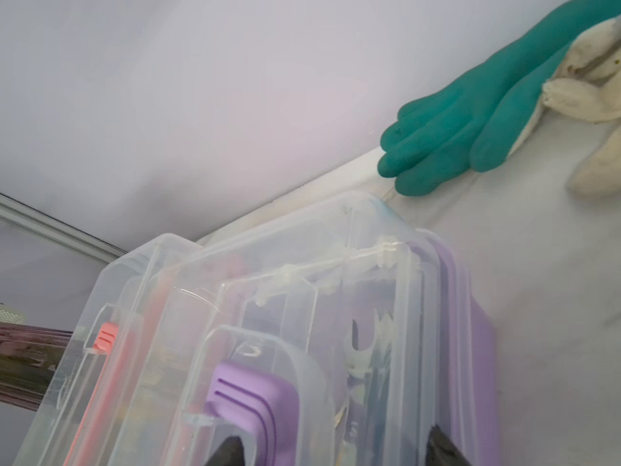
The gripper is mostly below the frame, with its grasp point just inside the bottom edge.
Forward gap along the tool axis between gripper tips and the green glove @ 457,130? Around 0.201 m to go.
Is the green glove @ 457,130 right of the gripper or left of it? Right!
